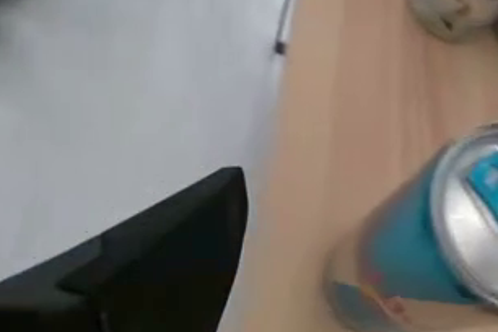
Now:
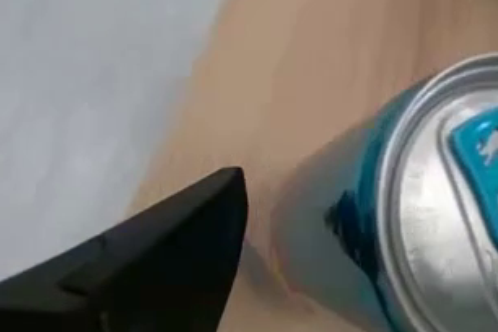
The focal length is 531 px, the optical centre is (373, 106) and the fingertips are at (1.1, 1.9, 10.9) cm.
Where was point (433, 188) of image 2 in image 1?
[463, 206]
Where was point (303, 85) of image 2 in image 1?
[351, 156]
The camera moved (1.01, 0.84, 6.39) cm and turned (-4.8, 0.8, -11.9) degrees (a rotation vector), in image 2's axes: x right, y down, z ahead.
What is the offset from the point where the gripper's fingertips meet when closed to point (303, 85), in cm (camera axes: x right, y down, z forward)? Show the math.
In image 1: (351, 156)
Lens distortion: small
Corrected for the turn = (351, 156) rotated by (4.8, -0.8, 11.9) degrees = (339, 105)
Shift in x = 339 - 303 = 36 px
Pixels from centre = 339 - 373 = -34 px
Depth = (focal length * move right - pixels from centre * move ahead) / shift = (531 * 1.01 - (-34) * 6.39) / 36 = (536.31 - (-217.26)) / 36 = 753.57 / 36 = 20.9 cm
Right of the camera = (x - centre x) * depth / focal length = (303 - 373) * 20.9 / 531 = -2.8 cm
Down from the camera = (y - centre y) * depth / focal length = (85 - 106) * 20.9 / 531 = -0.8 cm
Offset = (right, down, depth) - fingertips = (-2.8, -0.8, 20.9) - (1.1, 1.9, 10.9) = (-3.9, -2.7, 10.0) cm
Between the fingers? no
